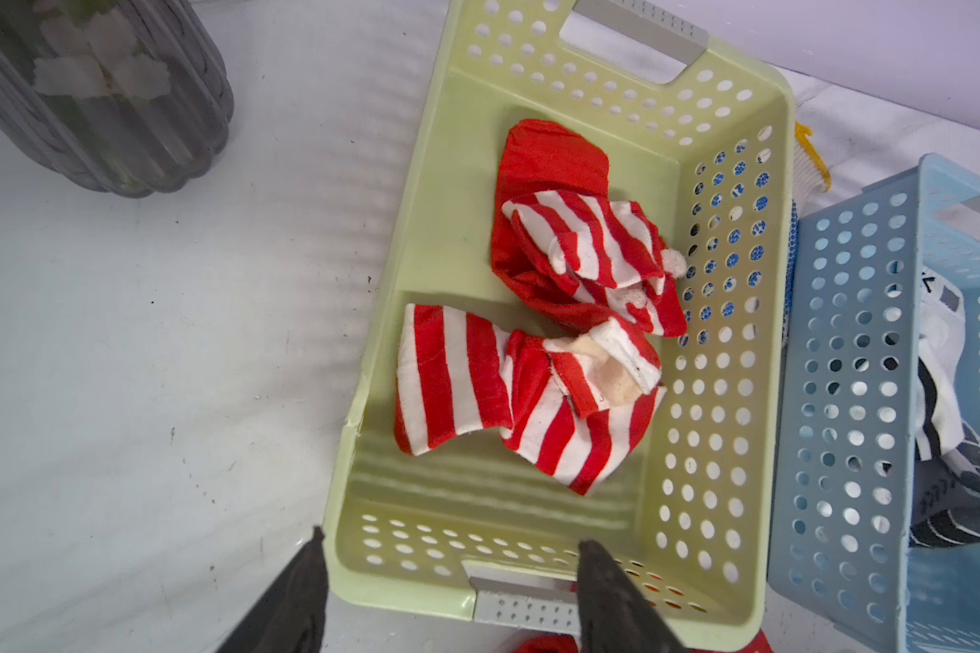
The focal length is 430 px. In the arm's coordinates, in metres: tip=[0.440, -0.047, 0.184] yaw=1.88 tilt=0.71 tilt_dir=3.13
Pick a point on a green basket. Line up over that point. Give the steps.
Green basket: at (717, 409)
Going straight down, the gripper lands at: (387, 473)
Error right in the picture: about 0.184 m
Error up in the picture: about 0.031 m
Picture right, in the arm's axes = (cos(yaw), sin(yaw)) = (cos(1.88), sin(1.88)) = (-0.304, 0.953)
Picture up, in the arm's axes = (-sin(yaw), cos(yaw)) = (-0.953, -0.304)
Move = error right * picture right + error up * picture up = 0.184 * (-0.304, 0.953) + 0.031 * (-0.953, -0.304) = (-0.085, 0.166) m
Target = tip + move = (0.440, -0.047) + (-0.085, 0.166) = (0.355, 0.119) m
Length of the move = sqrt((-0.085)^2 + 0.166^2) = 0.186 m
Lined up already (within 0.02 m)? 0.186 >= 0.02, so no
